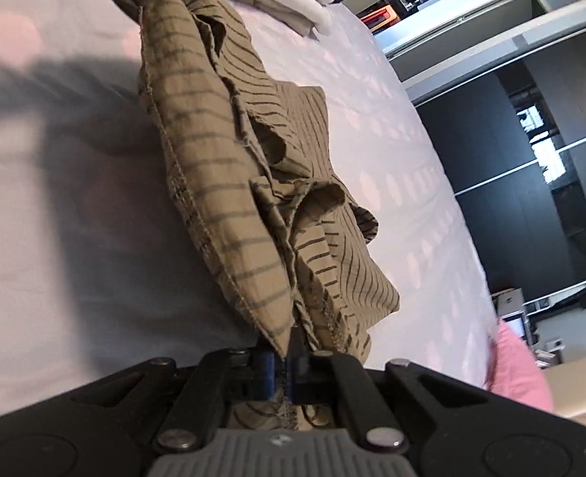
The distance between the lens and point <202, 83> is 0.128 meters.
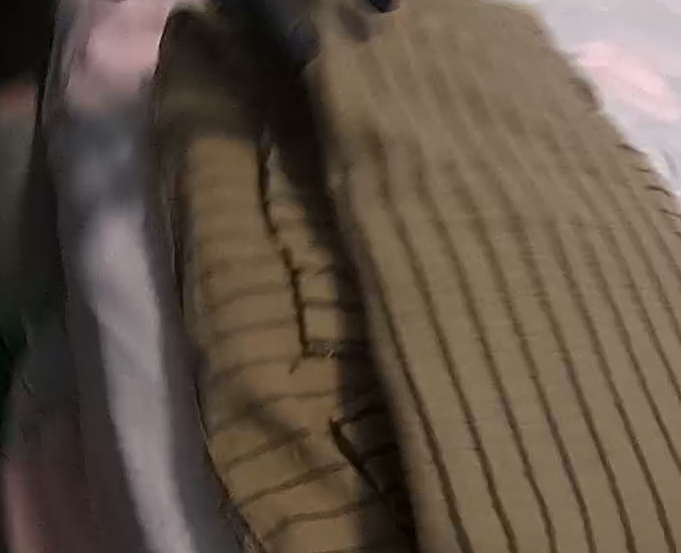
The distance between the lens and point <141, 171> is 0.254 meters.
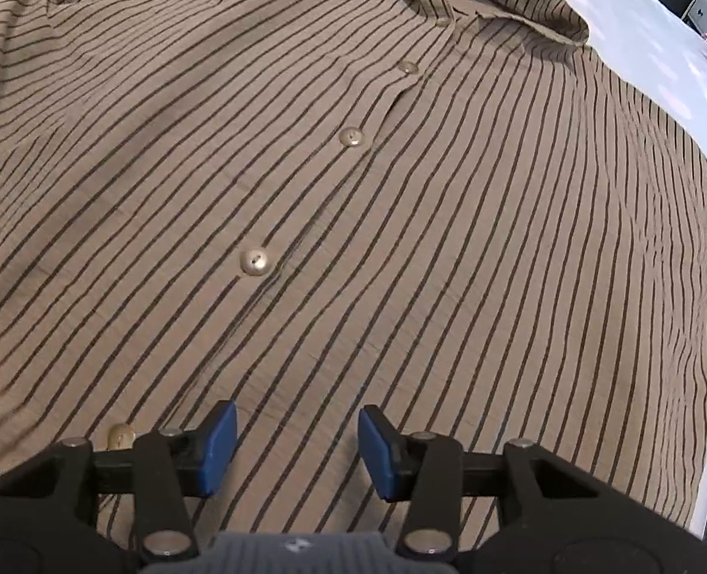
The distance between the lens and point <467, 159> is 0.276 meters.
